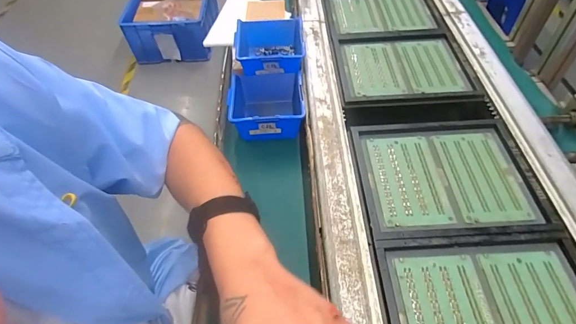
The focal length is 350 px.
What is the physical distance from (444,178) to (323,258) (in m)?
0.198

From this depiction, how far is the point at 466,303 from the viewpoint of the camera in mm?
362

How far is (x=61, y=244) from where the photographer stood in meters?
0.240

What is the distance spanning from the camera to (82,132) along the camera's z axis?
0.929 ft

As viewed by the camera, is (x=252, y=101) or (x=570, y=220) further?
(x=252, y=101)

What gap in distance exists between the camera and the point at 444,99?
0.543m

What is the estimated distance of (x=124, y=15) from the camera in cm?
172.8

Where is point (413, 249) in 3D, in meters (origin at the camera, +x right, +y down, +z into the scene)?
(0.144, 0.100, 0.399)

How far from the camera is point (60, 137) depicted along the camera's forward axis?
268 mm

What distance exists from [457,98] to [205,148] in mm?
405

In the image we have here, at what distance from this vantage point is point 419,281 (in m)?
0.378

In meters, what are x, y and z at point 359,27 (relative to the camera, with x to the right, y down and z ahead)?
(0.137, -0.260, 0.667)

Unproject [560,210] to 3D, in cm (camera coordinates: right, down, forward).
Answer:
(32.5, 5.7, 41.4)

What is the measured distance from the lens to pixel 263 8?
2.671ft

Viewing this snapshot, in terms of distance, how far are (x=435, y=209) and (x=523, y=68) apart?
0.532 meters

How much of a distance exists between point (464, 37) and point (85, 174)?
0.644 meters

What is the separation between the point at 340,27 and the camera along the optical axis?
67.1 centimetres

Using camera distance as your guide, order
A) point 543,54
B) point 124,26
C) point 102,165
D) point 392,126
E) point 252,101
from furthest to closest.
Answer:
point 124,26 > point 543,54 > point 252,101 > point 392,126 > point 102,165

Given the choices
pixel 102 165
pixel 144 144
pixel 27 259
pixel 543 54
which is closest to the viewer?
pixel 27 259

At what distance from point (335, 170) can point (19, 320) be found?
1.143 feet

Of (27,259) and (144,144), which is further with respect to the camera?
(144,144)

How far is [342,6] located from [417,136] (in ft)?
1.212

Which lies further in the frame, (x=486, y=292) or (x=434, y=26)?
(x=434, y=26)
